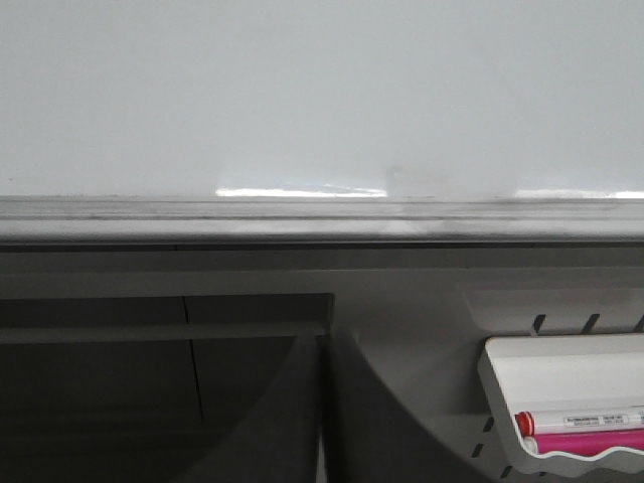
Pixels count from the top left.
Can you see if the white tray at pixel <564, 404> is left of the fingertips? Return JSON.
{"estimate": false}
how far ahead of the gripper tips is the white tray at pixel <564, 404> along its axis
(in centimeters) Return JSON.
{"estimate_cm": 17.5}
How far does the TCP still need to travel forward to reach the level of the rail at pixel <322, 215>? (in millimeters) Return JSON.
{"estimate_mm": 121}
